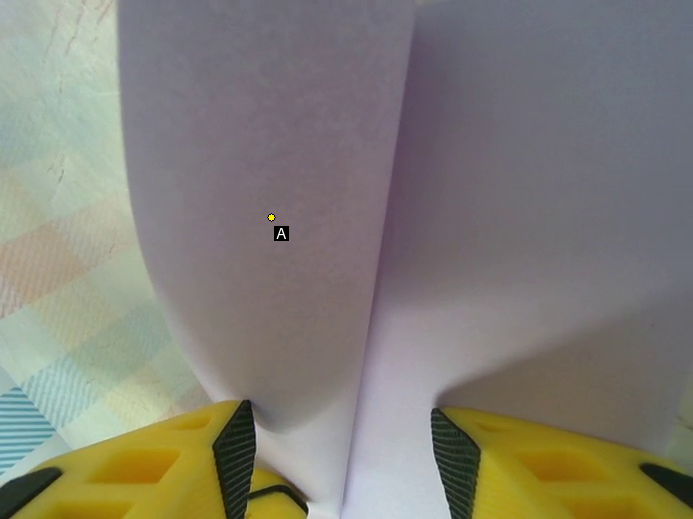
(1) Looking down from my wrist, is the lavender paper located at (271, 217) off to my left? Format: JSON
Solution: {"result": true}
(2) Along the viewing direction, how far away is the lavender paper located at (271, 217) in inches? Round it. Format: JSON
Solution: {"result_in": 3}
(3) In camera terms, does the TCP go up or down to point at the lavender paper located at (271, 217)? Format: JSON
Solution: {"result": "up"}
